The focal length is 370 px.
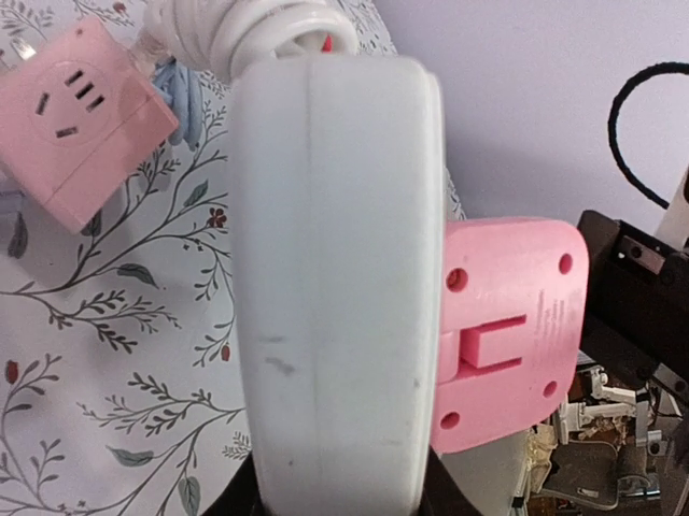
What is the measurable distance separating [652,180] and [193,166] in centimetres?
71.8

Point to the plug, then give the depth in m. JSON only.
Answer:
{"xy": [511, 332], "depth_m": 0.091}

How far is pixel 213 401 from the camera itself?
0.679 ft

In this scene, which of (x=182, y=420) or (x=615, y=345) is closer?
(x=615, y=345)

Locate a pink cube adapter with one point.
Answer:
[74,118]

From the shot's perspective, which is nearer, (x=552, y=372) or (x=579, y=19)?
(x=552, y=372)

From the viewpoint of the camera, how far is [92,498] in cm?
13.1

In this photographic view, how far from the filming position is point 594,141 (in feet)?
1.755

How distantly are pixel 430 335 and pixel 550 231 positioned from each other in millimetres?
65

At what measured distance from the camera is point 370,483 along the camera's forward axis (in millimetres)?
53

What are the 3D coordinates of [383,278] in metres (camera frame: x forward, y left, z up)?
(0.048, -0.006, -0.003)

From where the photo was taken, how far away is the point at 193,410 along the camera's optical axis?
0.640 ft

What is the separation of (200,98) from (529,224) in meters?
0.251

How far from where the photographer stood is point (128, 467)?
153 millimetres

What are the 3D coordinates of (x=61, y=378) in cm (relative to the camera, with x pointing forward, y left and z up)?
(14.1, 14.1, -6.4)

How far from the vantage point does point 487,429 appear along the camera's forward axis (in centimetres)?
9.6

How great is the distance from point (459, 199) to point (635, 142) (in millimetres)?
361

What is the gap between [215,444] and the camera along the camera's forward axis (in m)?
0.199

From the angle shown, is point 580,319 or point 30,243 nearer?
point 580,319
